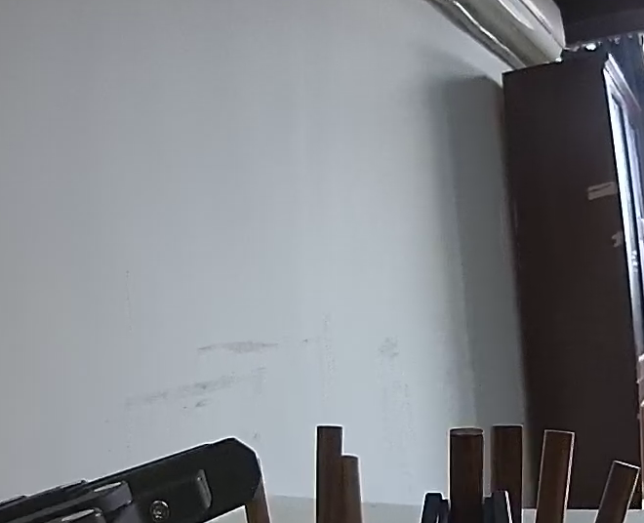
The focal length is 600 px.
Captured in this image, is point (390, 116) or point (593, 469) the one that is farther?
point (593, 469)

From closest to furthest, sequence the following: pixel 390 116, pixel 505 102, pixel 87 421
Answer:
pixel 87 421 → pixel 390 116 → pixel 505 102

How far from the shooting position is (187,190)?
1.08 metres

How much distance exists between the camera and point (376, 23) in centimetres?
166.6

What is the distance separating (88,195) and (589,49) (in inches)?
115.63

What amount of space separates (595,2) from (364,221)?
2.09m

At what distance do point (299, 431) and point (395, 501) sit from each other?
40.5 cm

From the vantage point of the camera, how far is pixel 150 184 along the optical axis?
1017 mm

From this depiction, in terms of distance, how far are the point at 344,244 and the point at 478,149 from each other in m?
0.92

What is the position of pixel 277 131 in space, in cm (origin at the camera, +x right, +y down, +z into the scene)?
(-10.4, -28.2, 128.9)

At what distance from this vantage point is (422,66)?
6.050ft

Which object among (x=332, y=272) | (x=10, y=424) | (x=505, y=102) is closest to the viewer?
(x=10, y=424)

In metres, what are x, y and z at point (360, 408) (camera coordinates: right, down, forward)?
(0.086, 0.339, 1.370)

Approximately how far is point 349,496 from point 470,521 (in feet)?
0.28

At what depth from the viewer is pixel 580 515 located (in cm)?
67.6

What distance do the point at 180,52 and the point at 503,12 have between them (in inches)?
59.49

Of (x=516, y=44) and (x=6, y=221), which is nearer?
(x=6, y=221)

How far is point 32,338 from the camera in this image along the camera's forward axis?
2.642ft

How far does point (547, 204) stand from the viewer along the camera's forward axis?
2147mm

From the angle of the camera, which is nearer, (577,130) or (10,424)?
(10,424)

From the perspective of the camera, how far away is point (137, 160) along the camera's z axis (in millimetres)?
999

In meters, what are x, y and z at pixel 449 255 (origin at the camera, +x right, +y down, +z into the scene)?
(0.388, -0.022, 1.821)

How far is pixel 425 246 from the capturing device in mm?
1721
